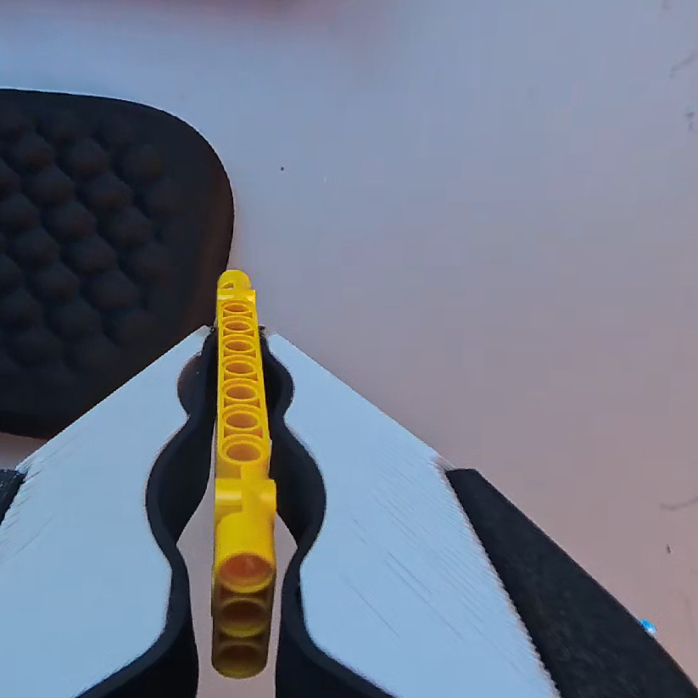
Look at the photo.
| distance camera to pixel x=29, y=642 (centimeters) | 6.4 |
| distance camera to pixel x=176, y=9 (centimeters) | 27.4 |
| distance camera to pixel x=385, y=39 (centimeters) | 26.5 |
